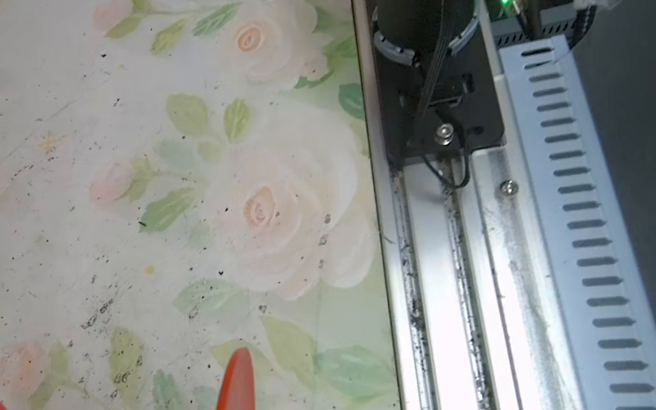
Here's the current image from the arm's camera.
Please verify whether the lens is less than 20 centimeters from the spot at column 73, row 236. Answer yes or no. no
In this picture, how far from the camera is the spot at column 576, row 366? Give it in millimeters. about 292 millimeters
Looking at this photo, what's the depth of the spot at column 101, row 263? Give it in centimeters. about 34.8 centimeters
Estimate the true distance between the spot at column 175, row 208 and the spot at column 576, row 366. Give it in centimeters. about 27.4 centimeters
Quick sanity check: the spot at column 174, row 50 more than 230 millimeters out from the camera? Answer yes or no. yes
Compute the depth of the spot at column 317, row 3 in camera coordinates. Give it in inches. about 16.8 inches
